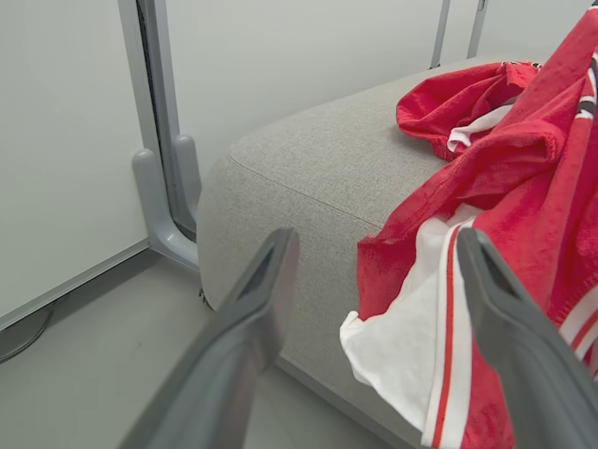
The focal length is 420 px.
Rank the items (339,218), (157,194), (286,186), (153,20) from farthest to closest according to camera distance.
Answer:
1. (157,194)
2. (153,20)
3. (286,186)
4. (339,218)

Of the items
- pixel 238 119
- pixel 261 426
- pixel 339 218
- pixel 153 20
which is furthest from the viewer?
pixel 238 119

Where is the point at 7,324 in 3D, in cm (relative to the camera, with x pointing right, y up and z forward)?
(-39.6, -13.7, 66.7)

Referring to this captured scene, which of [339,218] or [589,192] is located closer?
[589,192]

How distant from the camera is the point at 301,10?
86.8cm

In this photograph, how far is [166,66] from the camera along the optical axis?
70.1cm

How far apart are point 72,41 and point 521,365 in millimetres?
663

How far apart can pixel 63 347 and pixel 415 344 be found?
2.172 ft

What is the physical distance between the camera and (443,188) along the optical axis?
0.748 feet

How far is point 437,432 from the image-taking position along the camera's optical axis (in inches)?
6.87

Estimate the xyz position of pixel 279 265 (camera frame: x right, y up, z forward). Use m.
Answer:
(-0.004, -0.009, 0.095)

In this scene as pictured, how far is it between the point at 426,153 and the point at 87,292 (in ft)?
2.11

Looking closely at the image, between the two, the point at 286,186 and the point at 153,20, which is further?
the point at 153,20

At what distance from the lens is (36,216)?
2.102ft

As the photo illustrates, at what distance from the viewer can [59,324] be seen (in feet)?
2.46

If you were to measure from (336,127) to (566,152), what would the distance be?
0.38m

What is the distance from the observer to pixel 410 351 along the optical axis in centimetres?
20.2

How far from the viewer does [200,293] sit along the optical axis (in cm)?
77.0

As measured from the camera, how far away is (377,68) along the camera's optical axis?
46.89 inches

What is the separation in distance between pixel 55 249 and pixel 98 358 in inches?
6.70

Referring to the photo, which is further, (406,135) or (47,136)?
(47,136)

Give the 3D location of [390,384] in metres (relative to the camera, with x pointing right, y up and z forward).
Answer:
(0.044, -0.078, 0.204)

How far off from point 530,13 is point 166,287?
1.31 m
